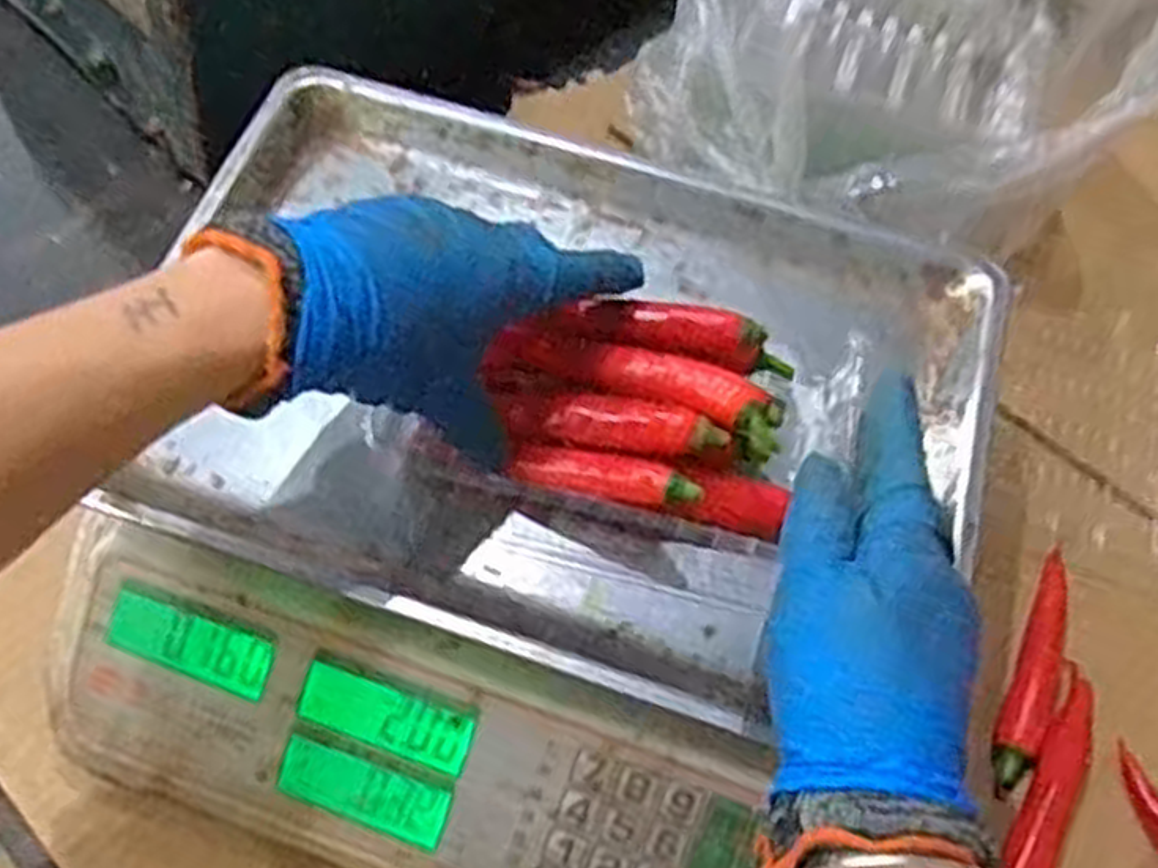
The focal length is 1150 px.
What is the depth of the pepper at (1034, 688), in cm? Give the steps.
Edge pixels: (1064, 563), (995, 795)
Actual span: about 11.1 cm
Span in pixels = sqrt((1064 - 995)^2 + (795 - 563)^2) = 242 px
Distance from the camera = focal length * actual span / span in pixels = 1150 * 11.1 / 242 = 52.7 cm
